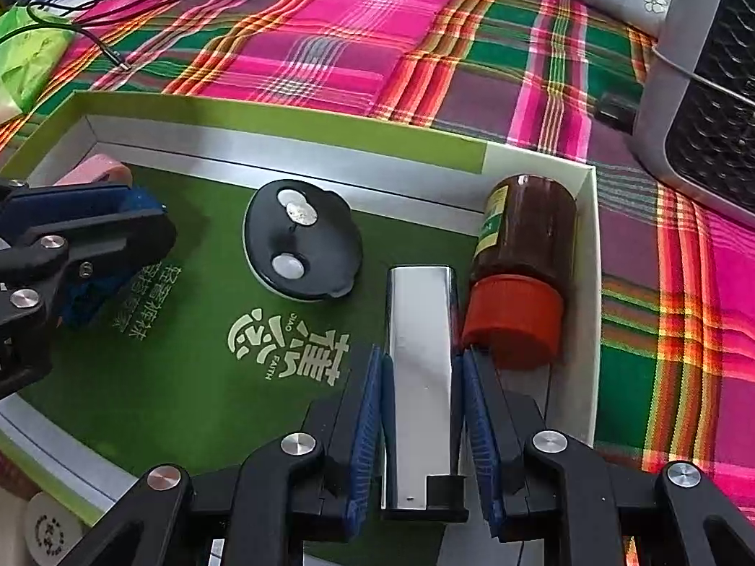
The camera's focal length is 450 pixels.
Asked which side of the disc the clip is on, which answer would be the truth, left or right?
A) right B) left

B

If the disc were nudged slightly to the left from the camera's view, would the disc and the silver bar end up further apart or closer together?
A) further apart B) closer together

A

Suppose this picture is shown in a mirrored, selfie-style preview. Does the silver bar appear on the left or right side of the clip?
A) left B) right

A

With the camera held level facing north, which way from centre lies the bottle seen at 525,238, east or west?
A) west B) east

B

